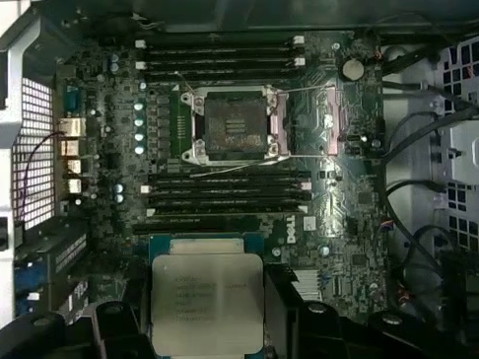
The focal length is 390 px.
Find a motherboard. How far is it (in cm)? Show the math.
Position in the image: (226, 134)
Edge pixels: (62, 180), (373, 174)
Size in the image = sqrt((373 - 62)**2 + (180 - 174)**2) = 311 px
Real size ~ 29.6 cm
Distance = focal length * real size / size in the image = 390 * 29.6 / 311 = 37.1 cm
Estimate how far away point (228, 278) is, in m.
0.145
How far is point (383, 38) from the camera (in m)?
0.392
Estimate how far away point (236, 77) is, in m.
0.378
